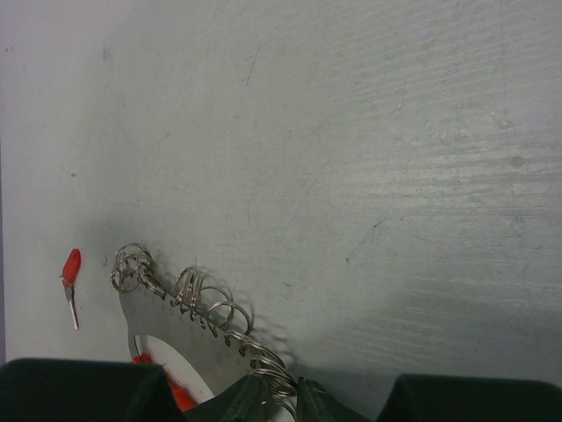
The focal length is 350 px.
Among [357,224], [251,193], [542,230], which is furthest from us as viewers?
[251,193]

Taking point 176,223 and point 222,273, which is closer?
point 222,273

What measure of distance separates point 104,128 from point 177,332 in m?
0.18

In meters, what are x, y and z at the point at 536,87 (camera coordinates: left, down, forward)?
(-0.067, -0.032, 0.089)

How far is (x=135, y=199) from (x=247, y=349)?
143 mm

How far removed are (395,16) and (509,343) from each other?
106 mm

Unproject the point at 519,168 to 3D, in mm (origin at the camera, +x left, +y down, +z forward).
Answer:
(-65, -11, 92)

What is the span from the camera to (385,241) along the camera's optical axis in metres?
0.12

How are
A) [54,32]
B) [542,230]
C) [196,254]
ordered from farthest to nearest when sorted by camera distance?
[54,32] > [196,254] > [542,230]

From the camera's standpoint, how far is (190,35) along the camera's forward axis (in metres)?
0.20

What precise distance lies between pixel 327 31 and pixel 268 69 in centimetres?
3.3

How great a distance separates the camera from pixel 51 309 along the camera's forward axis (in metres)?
0.41

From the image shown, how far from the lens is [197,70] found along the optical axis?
191mm

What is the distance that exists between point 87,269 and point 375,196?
0.30m

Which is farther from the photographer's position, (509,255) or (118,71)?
(118,71)

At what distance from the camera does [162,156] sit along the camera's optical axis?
0.725ft

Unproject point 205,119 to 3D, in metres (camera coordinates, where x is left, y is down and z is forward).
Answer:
(0.040, -0.049, 0.187)

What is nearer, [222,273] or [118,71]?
[222,273]

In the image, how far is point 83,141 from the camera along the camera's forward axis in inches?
12.48

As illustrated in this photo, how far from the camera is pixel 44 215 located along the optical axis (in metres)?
0.42

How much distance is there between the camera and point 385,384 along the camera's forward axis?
0.397 ft

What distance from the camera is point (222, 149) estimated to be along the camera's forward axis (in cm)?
17.8
